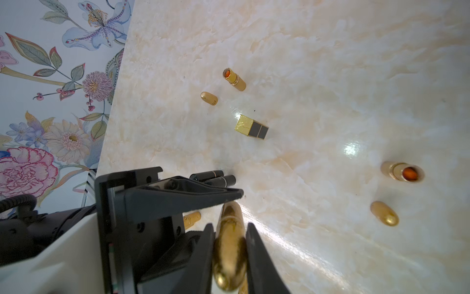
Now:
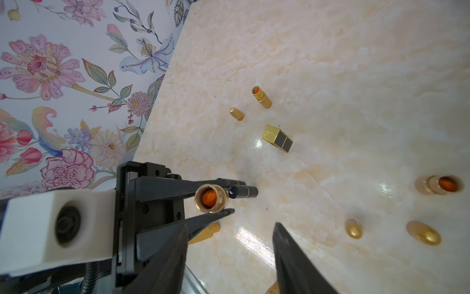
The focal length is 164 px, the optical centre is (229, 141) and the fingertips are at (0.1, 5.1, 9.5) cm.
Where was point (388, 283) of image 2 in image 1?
[351, 255]
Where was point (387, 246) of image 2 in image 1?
[352, 224]
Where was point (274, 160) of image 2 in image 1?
[250, 147]
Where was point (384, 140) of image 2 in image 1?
[356, 125]
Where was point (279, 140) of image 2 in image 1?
[253, 131]
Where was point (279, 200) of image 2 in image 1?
[256, 187]
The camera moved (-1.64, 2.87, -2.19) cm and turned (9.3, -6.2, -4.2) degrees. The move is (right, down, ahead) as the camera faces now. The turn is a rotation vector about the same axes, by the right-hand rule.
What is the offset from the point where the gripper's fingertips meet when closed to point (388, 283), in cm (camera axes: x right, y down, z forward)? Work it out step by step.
In image 1: (351, 255)
Lens distortion: small
Without the rotation = (351, 255) rotated by (-9.3, 6.2, 4.2) degrees = (392, 328)
Shift in y = 328 - 283 = 45 px
Pixels from centre = 328 - 141 = 187 px
Depth = (focal length * move down - pixels from centre * move ahead) / shift = (164 * 2.87 - 187 * (-2.19)) / 45 = (470.68 - (-409.53)) / 45 = 880.21 / 45 = 19.6 cm
Right of the camera ~ 18.9 cm
Down from the camera ~ 15.8 cm
From the fingertips = (right, down, depth) - fingertips = (18.9, 15.8, 19.6) - (0.1, 5.1, 9.5) = (18.8, 10.7, 10.1) cm
Between the fingers? no
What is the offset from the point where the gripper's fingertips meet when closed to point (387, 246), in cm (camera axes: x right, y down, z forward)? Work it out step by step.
In image 1: (352, 224)
Lens distortion: small
Without the rotation = (352, 224) rotated by (-9.3, 6.2, 4.2) degrees = (390, 284)
Shift in y = 284 - 246 = 38 px
Pixels from centre = 284 - 141 = 143 px
Depth = (focal length * move down - pixels from centre * move ahead) / shift = (164 * 2.87 - 143 * (-2.19)) / 38 = (470.68 - (-313.17)) / 38 = 783.85 / 38 = 20.6 cm
Right of the camera ~ 19.8 cm
Down from the camera ~ 12.3 cm
From the fingertips = (right, down, depth) - fingertips = (19.8, 12.3, 20.6) - (0.1, 5.1, 9.5) = (19.7, 7.2, 11.1) cm
Between the fingers? no
